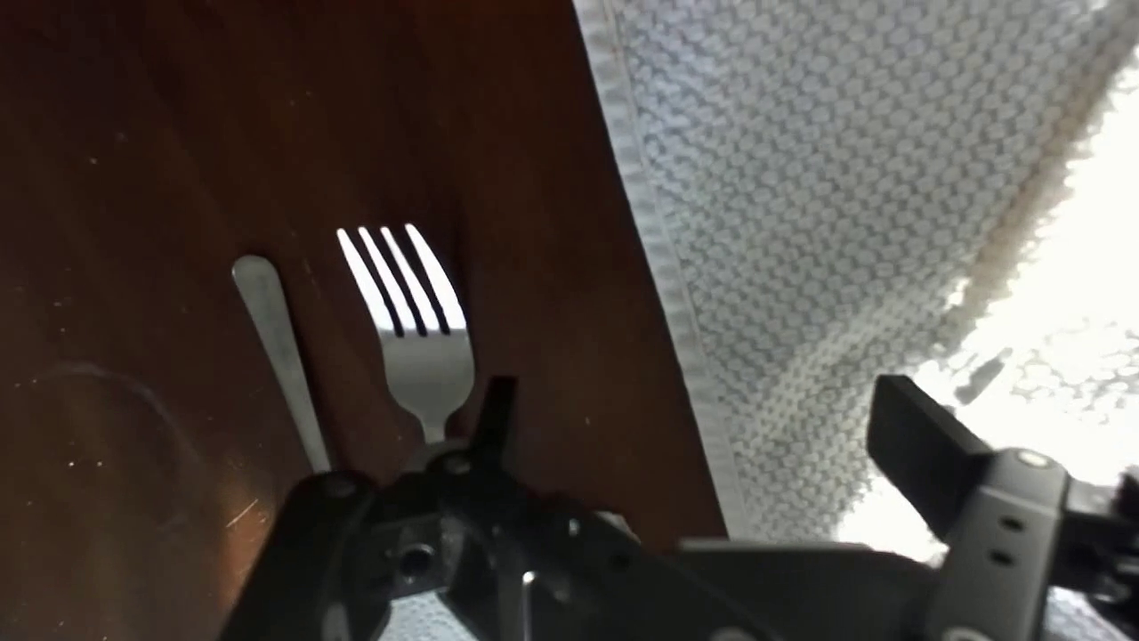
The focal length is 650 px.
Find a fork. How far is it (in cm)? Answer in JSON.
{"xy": [429, 359], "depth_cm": 19.5}
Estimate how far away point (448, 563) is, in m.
0.12
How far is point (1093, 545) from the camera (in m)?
0.11
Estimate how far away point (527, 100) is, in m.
0.17
